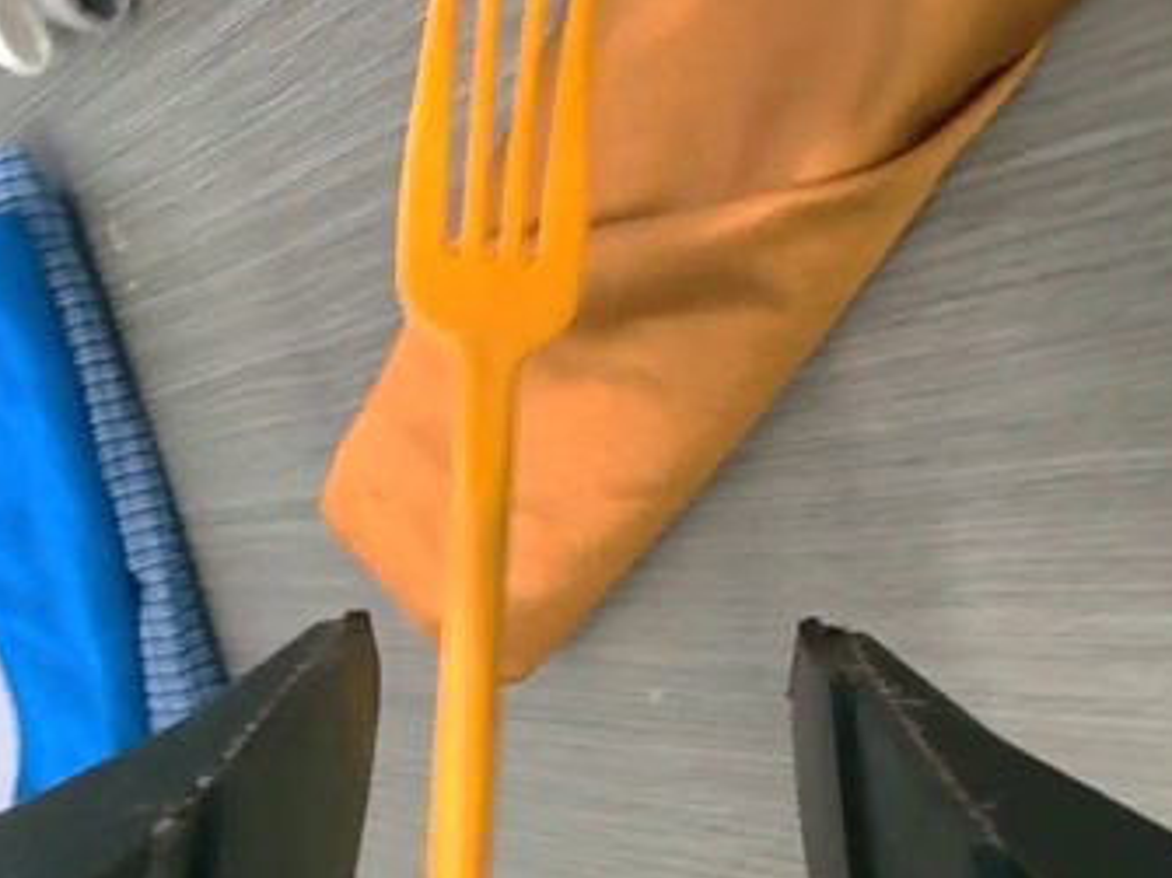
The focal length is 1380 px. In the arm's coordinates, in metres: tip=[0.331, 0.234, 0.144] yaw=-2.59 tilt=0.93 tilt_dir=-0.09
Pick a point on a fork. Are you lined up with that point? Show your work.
Fork: pixel (491, 278)
Going straight down, the gripper lands at: (1151, 419)
Gap right in the image ≈ -0.030 m
Gap up in the image ≈ 0.035 m
Image right, in the arm's axes = (cos(yaw), sin(yaw)) = (cos(-2.59), sin(-2.59)) = (-0.852, -0.524)
Image up, in the arm's axes = (-sin(yaw), cos(yaw)) = (0.524, -0.852)
Move = gap right * image right + gap up * image up = -0.030 * (-0.852, -0.524) + 0.035 * (0.524, -0.852) = (0.044, -0.014) m
New position = tip + move = (0.331, 0.234) + (0.044, -0.014) = (0.375, 0.220) m
Length of the move = sqrt(0.044^2 + (-0.014)^2) = 0.046 m
Lined up (within 0.02 m)? 0.046 >= 0.02, so no
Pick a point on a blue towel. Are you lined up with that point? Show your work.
Blue towel: pixel (180, 662)
Going straight down, the gripper lands at: (1151, 419)
Gap right in the image ≈ -0.343 m
Gap up in the image ≈ -0.175 m
Image right, in the arm's axes = (cos(yaw), sin(yaw)) = (cos(-2.59), sin(-2.59)) = (-0.852, -0.524)
Image up, in the arm's axes = (-sin(yaw), cos(yaw)) = (0.524, -0.852)
Move = gap right * image right + gap up * image up = -0.343 * (-0.852, -0.524) + (-0.175) * (0.524, -0.852) = (0.201, 0.329) m
New position = tip + move = (0.331, 0.234) + (0.201, 0.329) = (0.532, 0.563) m
Length of the move = sqrt(0.201^2 + 0.329^2) = 0.386 m
Lined up (within 0.02 m)? 0.386 >= 0.02, so no
